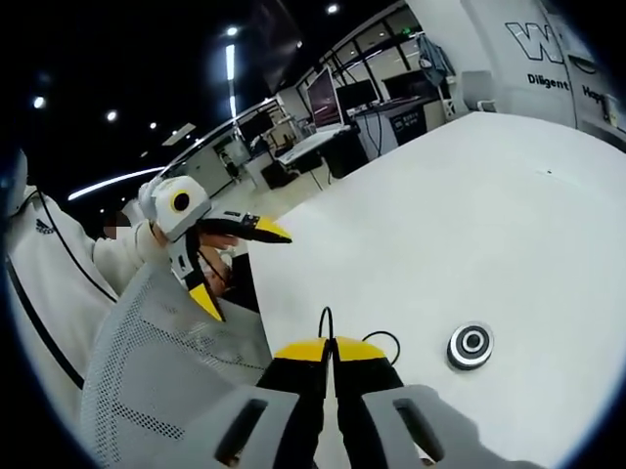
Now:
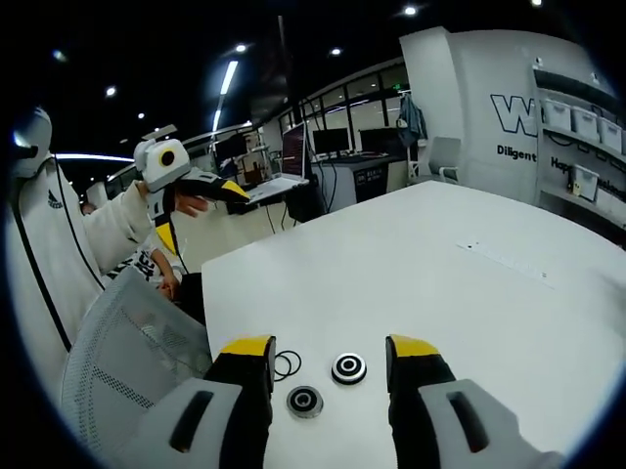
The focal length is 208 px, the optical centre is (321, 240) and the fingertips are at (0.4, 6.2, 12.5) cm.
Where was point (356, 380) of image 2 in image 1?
[480, 363]
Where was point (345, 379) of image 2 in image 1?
[467, 363]
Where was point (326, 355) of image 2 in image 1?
[433, 332]
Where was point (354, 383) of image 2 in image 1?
[476, 367]
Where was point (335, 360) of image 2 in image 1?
[453, 335]
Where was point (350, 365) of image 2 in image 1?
[475, 342]
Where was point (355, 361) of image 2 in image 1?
[481, 334]
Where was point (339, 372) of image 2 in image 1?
[460, 353]
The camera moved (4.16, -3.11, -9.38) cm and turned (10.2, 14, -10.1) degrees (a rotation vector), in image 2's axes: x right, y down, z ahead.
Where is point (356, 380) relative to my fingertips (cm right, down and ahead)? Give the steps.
Match in image 1: (480, 363)
Lens distortion: too large to triangulate
Estimated depth ≈ 20.9 cm
Right of the camera ≈ 4.2 cm
Down from the camera ≈ 17.2 cm
From the fingertips = (right, down, depth) − fingertips = (4.2, 17.2, 20.9) − (0.4, 6.2, 12.5) = (3.8, 11.0, 8.4) cm
Would the fingertips close on that exact spot? no
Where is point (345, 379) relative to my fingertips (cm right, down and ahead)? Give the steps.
Match in image 1: (467, 363)
Lens distortion: too large to triangulate
Estimated depth ≈ 20.7 cm
Right of the camera ≈ 2.9 cm
Down from the camera ≈ 16.7 cm
From the fingertips = (right, down, depth) − fingertips = (2.9, 16.7, 20.7) − (0.4, 6.2, 12.5) = (2.5, 10.5, 8.2) cm
Would the fingertips close on that exact spot? no
